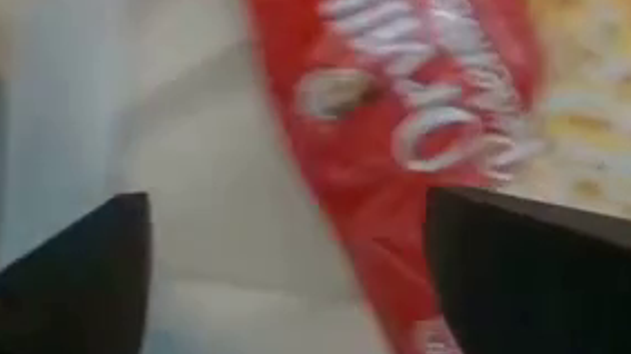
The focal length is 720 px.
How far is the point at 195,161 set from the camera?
183mm

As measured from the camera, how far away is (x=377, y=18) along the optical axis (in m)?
0.142

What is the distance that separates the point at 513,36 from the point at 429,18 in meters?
0.017

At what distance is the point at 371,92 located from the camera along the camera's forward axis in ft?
0.478

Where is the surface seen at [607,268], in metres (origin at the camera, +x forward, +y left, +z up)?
(0.074, -0.027, -0.008)

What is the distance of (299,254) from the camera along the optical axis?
7.81 inches

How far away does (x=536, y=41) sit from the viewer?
0.146m

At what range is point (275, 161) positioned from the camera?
18.5 centimetres

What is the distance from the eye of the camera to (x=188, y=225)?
0.190 metres

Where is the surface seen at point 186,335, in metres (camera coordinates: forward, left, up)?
(0.204, 0.037, -0.044)

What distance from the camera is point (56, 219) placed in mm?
181

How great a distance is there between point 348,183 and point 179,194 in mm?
55

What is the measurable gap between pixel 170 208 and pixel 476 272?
11.2 cm

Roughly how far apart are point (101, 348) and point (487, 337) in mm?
45

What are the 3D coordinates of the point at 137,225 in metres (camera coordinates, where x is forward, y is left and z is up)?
(0.096, 0.024, -0.007)

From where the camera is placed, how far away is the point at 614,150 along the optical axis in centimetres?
15.1

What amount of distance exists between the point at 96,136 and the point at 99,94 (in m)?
0.011

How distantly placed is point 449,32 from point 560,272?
77 millimetres
